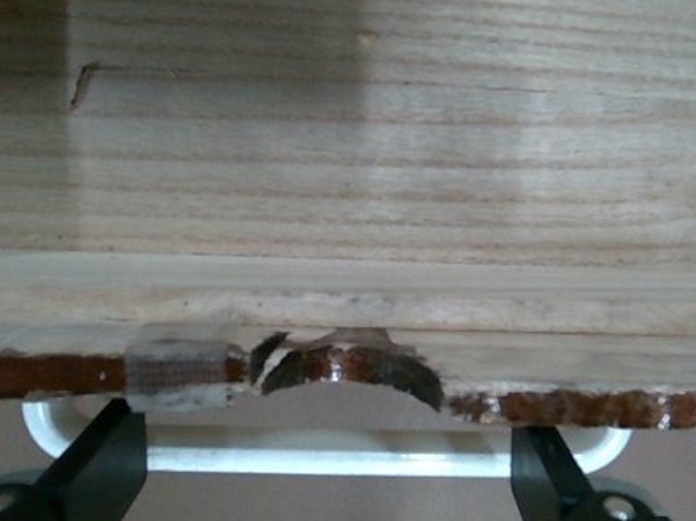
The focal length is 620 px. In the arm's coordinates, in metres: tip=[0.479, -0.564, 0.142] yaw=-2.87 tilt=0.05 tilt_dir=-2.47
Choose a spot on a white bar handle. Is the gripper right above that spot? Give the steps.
White bar handle: pixel (178, 448)
Where the gripper would land: (329, 379)
Offset right in the image ≈ -0.047 m
Offset up in the image ≈ -0.016 m
Image right, in the arm's axes = (cos(yaw), sin(yaw)) = (cos(-2.87), sin(-2.87)) = (-0.963, -0.268)
Image up, in the arm's axes = (-sin(yaw), cos(yaw)) = (0.268, -0.963)
Move = offset right * image right + offset up * image up = -0.047 * (-0.963, -0.268) + (-0.016) * (0.268, -0.963) = (0.041, 0.028) m
Target = tip + move = (0.479, -0.564) + (0.041, 0.028) = (0.520, -0.536) m
Distance to move = sqrt(0.041^2 + 0.028^2) = 0.050 m
Lined up (within 0.02 m)? 0.050 >= 0.02, so no
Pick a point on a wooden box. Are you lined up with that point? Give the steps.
Wooden box: pixel (493, 137)
Where the gripper would land: (329, 379)
Offset right in the image ≈ 0.054 m
Offset up in the image ≈ 0.079 m
Image right, in the arm's axes = (cos(yaw), sin(yaw)) = (cos(-2.87), sin(-2.87)) = (-0.963, -0.268)
Image up, in the arm's axes = (-sin(yaw), cos(yaw)) = (0.268, -0.963)
Move = offset right * image right + offset up * image up = 0.054 * (-0.963, -0.268) + 0.079 * (0.268, -0.963) = (-0.031, -0.091) m
Target = tip + move = (0.479, -0.564) + (-0.031, -0.091) = (0.448, -0.655) m
Distance to move = sqrt((-0.031)^2 + (-0.091)^2) = 0.096 m
Lined up (within 0.02 m)? 0.096 >= 0.02, so no
